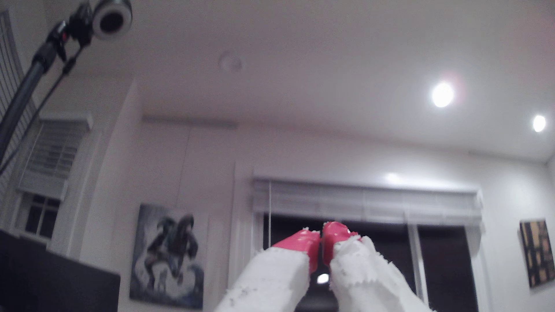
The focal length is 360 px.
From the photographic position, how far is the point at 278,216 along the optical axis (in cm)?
201.9

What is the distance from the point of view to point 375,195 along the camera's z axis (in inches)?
81.92
